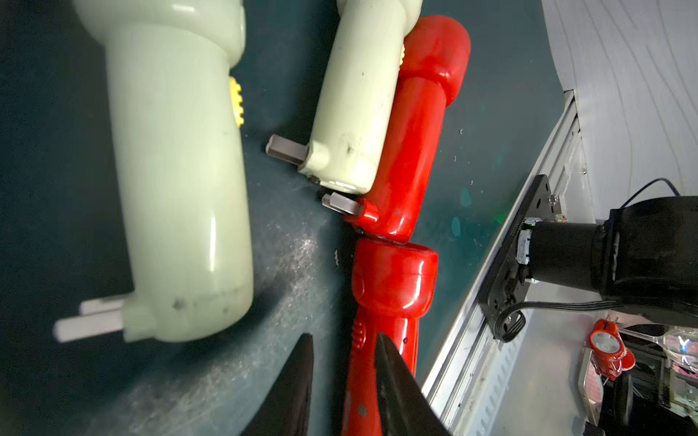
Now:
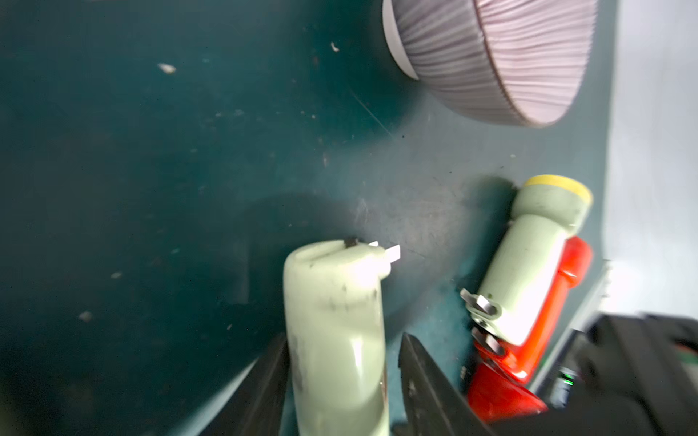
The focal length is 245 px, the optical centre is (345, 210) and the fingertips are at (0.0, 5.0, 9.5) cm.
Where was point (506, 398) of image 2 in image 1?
[379, 265]
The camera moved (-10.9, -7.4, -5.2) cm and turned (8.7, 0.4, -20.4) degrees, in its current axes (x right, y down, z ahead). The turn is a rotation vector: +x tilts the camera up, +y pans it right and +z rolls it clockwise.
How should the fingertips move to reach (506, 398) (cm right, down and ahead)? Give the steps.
Same point in image 1: (379, 265)
Lens distortion: small
Corrected for the turn = (379, 265) rotated by (-8.7, -0.4, 20.4) degrees = (350, 314)
Shift in x = 350 − 506 = -156 px
Pixels from centre = 350 − 345 = 5 px
Depth = (focal length × move right − pixels from centre × move ahead) / shift = (245 × (-10.9) − 5 × (-5.2)) / (-156) = (-2670.5 − (-26)) / (-156) = -2644.5 / (-156) = 17.0 cm
Right of the camera ≈ 11.3 cm
Down from the camera ≈ 12.3 cm
Offset = (right, down, depth) − fingertips = (11.3, 12.3, 17.0) − (0.0, 5.0, 9.5) = (11.3, 7.3, 7.5) cm
If I closed now, would that point be between the fingertips? no
